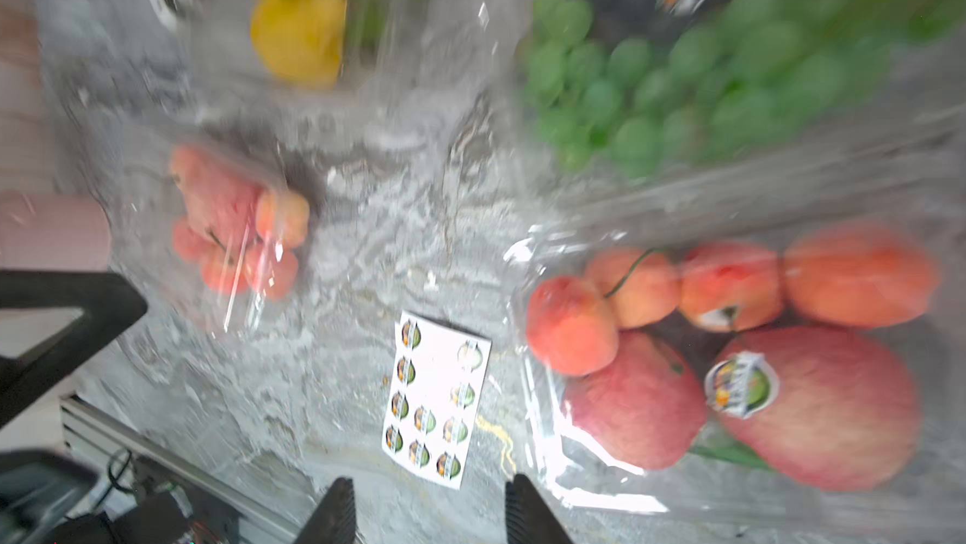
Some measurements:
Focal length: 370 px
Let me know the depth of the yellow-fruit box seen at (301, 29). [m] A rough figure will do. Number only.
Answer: 0.23
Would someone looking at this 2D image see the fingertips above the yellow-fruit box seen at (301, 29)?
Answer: no
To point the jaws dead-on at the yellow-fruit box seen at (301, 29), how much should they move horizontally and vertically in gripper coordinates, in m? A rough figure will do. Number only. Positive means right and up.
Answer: (-0.09, 0.12)
